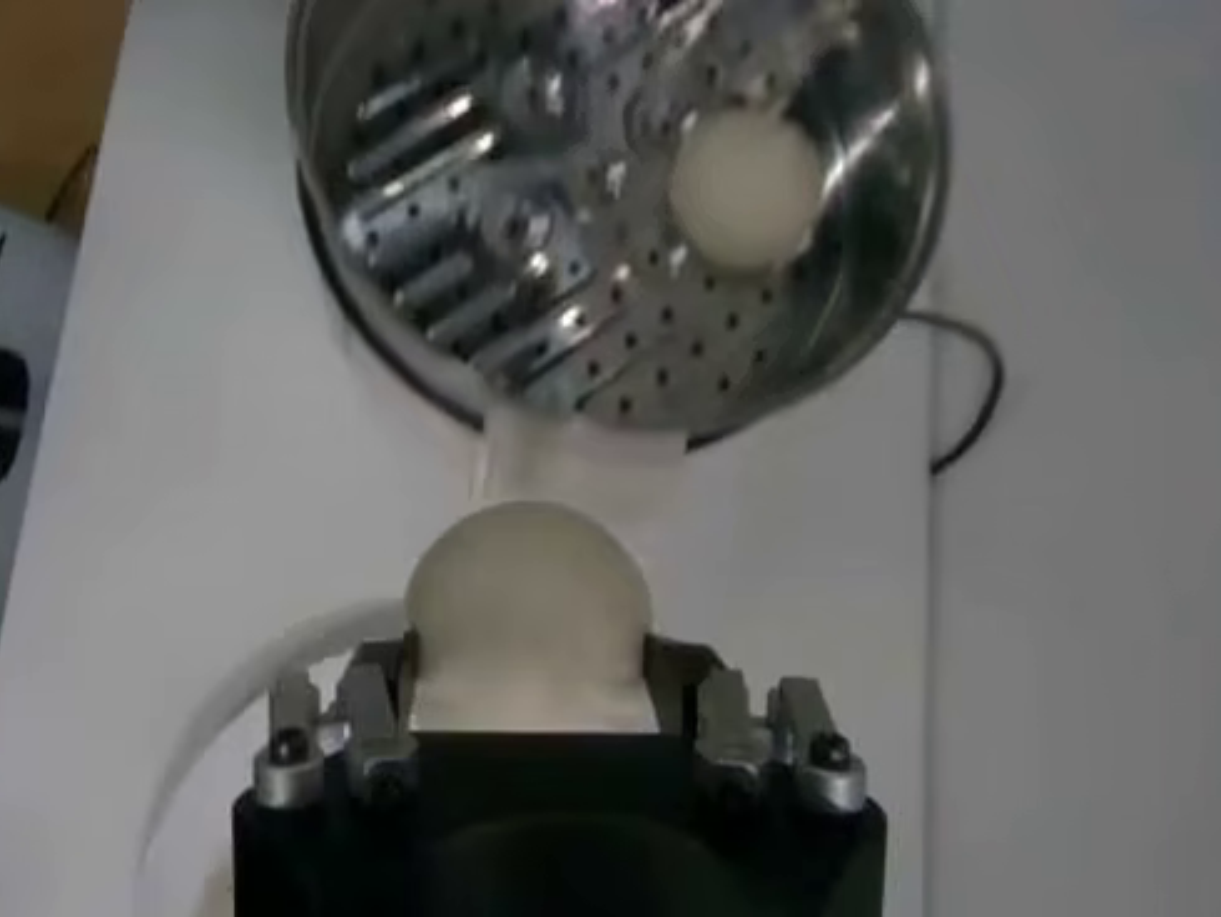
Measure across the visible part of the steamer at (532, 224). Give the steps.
True size ≈ 26.8 cm
Edge pixels: (312, 224), (940, 224)
Size in pixels = 940 - 312 = 628 px
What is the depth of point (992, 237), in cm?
56.9
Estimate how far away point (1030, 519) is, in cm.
49.7
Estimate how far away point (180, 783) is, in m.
0.474
